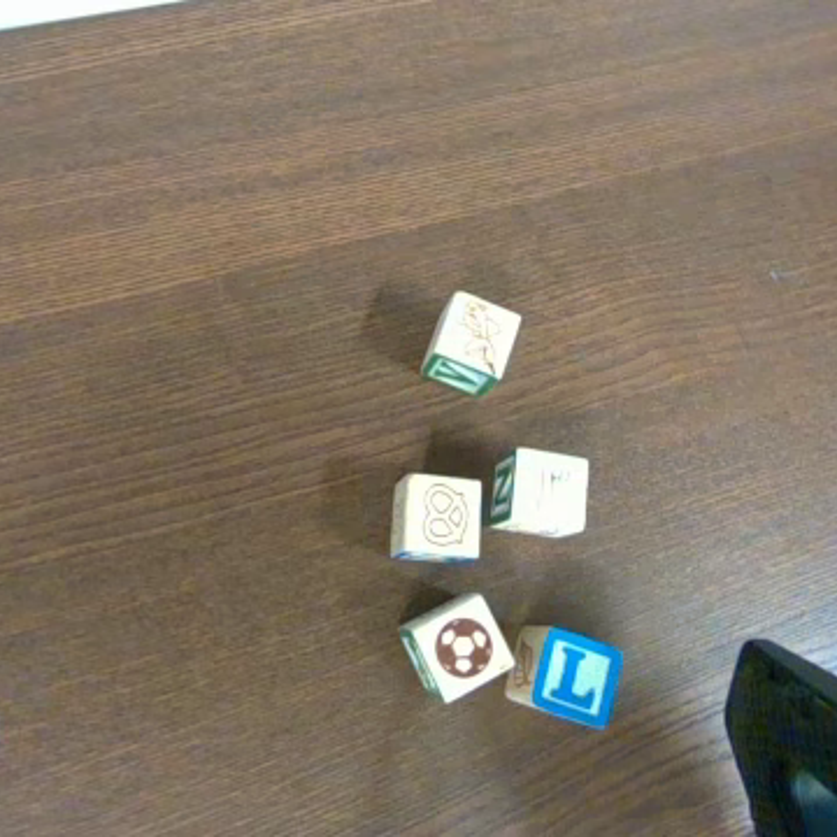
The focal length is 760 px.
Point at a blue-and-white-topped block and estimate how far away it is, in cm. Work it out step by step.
Pixel: (566, 673)
Edges: (551, 715), (578, 636)
Size in pixels = √((578 - 551)² + (715 - 636)²) = 83 px
Real size ≈ 3.1 cm
Distance = focal length × real size / size in pixels = 760 × 3.1 / 83 = 28.4 cm
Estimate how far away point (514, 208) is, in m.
0.369
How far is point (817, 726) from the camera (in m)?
0.078
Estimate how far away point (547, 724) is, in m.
0.306
